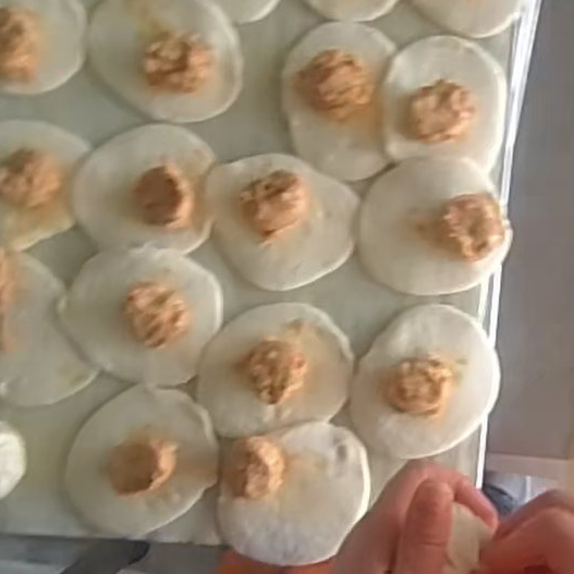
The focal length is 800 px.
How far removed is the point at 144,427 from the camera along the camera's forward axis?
542mm

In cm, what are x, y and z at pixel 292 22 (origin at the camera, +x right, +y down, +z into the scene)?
(0.4, -18.5, 56.7)

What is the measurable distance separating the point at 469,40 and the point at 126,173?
0.253 metres

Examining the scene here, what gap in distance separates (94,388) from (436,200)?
26.4 centimetres

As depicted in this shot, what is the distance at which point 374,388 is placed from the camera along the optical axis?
529mm

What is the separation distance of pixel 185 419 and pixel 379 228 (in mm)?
185

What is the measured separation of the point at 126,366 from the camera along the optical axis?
0.535 meters

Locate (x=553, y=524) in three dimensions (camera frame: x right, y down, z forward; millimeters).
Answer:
(116, 103, 335)

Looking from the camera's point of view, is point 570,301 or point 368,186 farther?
point 570,301

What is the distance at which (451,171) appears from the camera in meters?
0.536

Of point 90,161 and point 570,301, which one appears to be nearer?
point 90,161

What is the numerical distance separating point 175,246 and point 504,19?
277 mm

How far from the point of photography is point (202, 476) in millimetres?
537

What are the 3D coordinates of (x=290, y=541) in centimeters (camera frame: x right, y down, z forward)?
(0.2, 17.1, 52.7)

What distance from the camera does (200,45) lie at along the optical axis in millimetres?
556

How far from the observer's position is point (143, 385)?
54.2 centimetres

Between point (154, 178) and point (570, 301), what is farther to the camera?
point (570, 301)

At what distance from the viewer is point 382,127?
0.541 m

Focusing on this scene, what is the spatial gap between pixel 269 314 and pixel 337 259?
0.059 m

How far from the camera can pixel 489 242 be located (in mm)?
516

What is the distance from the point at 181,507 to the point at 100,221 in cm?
20.1
